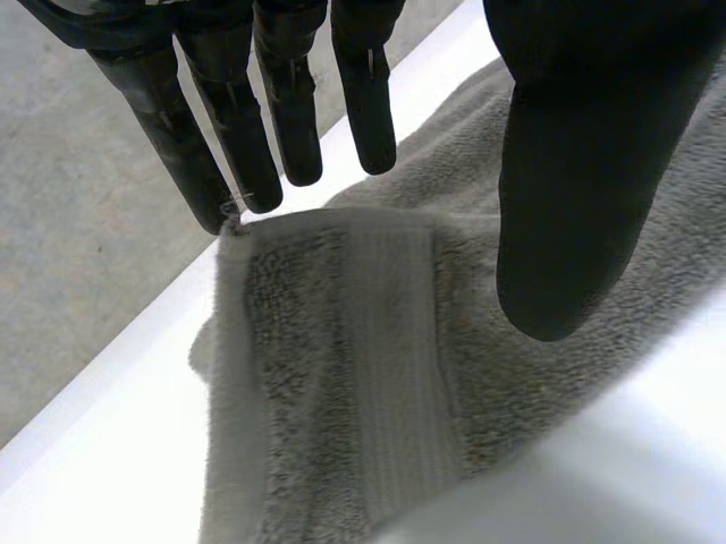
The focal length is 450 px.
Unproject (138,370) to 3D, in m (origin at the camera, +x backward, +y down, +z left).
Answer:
(-0.525, 0.112, 0.267)

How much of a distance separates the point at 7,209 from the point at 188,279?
0.23 meters

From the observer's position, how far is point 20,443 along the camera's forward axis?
1.773ft

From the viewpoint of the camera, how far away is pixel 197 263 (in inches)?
25.73

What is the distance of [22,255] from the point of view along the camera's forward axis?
1.834 ft

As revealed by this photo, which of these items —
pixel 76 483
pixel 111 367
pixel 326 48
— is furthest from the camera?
pixel 326 48

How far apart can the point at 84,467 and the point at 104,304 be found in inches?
9.73

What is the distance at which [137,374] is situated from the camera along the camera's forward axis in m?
0.52

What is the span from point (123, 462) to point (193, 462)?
3.50 inches

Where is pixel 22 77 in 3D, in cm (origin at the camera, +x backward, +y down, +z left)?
(-53.2, -23.9, 41.2)

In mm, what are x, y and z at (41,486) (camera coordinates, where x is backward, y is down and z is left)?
(-448, 215, 327)

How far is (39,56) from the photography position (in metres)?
0.54

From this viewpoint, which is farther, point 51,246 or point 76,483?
point 51,246

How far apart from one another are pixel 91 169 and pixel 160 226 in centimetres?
11.1

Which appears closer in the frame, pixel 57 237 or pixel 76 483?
pixel 76 483

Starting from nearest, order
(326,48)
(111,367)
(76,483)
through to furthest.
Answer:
1. (76,483)
2. (111,367)
3. (326,48)

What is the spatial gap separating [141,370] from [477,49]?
2.142ft

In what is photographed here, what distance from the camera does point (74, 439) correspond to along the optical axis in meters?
0.48

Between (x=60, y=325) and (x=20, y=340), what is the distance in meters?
0.05

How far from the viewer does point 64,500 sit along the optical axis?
0.42m

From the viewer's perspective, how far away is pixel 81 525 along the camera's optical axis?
1.257ft

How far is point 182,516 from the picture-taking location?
1.156 ft
